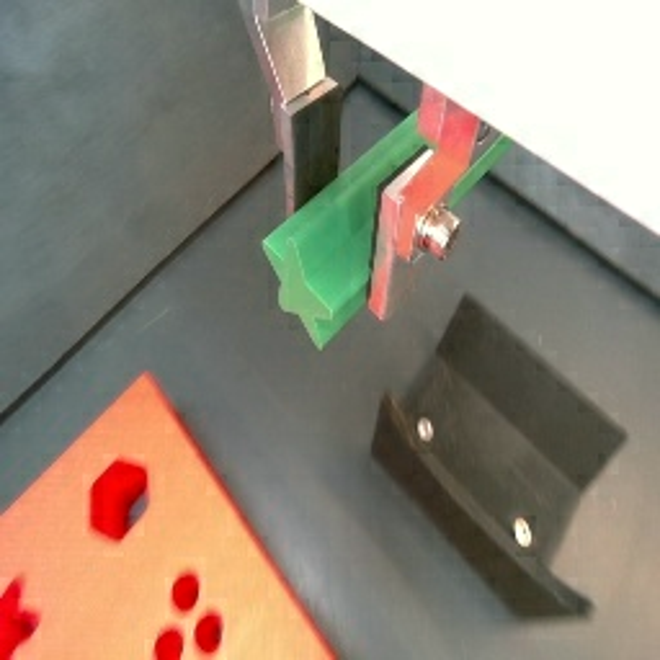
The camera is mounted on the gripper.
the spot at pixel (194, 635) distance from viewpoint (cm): 20
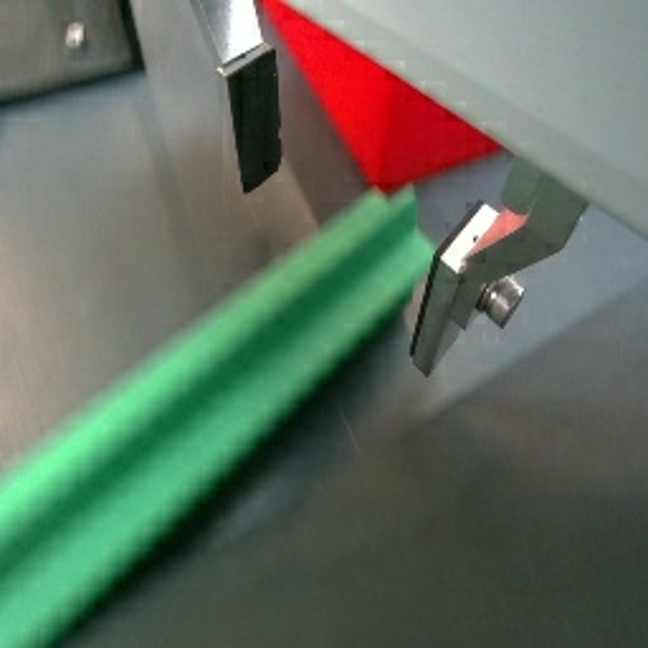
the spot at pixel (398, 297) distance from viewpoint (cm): 14
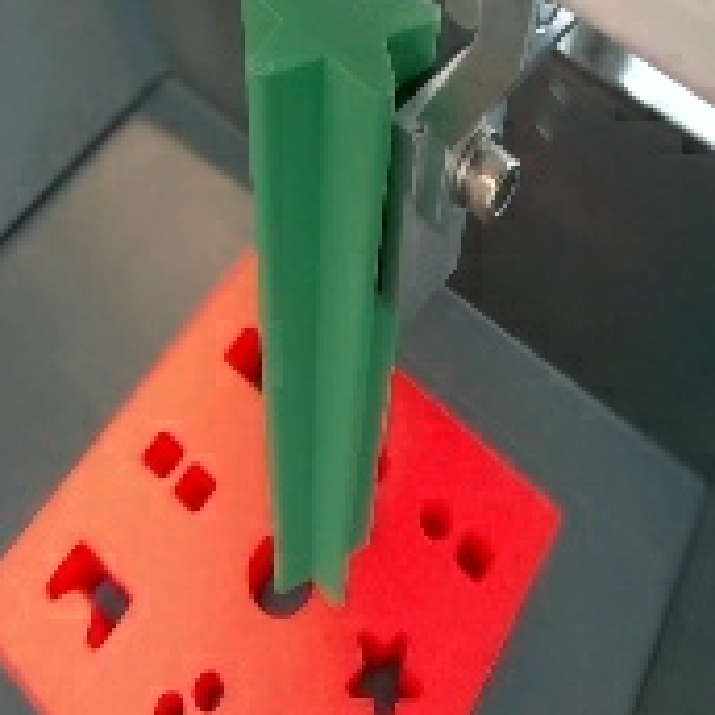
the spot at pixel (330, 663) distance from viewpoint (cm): 33
